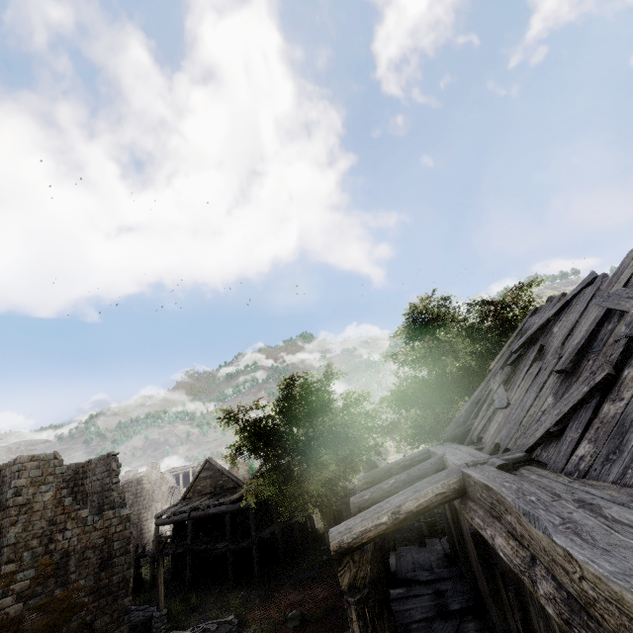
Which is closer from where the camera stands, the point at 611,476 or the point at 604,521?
the point at 604,521

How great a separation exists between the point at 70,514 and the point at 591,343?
80.4 ft

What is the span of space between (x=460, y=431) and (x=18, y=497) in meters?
21.5

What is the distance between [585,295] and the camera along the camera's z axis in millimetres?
6828

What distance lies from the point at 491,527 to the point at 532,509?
1197 millimetres

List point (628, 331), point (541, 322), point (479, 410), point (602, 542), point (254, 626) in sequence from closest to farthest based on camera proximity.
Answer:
point (602, 542) → point (628, 331) → point (541, 322) → point (479, 410) → point (254, 626)

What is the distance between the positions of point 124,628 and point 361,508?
20.4 metres

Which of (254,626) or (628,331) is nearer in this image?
(628,331)

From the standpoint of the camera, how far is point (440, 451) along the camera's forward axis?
781 centimetres

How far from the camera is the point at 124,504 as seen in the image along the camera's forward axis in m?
20.6

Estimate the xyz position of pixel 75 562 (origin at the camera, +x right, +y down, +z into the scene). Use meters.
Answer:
(-12.96, 13.23, 17.03)

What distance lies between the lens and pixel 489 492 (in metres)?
3.89

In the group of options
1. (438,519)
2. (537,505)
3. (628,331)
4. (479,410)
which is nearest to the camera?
(537,505)

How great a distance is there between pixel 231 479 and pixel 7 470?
1505cm

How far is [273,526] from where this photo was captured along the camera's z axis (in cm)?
2366

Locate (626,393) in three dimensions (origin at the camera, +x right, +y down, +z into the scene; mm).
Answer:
(3704, 916, 3781)

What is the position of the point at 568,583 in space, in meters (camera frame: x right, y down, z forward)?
(1.83, 1.94, 2.30)

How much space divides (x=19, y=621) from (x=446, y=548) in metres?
19.6

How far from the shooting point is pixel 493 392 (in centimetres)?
820

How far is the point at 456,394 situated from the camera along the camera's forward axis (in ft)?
53.2

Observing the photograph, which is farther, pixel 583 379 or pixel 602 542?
pixel 583 379

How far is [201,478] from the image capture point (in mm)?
29453

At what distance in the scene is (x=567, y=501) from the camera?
304 cm
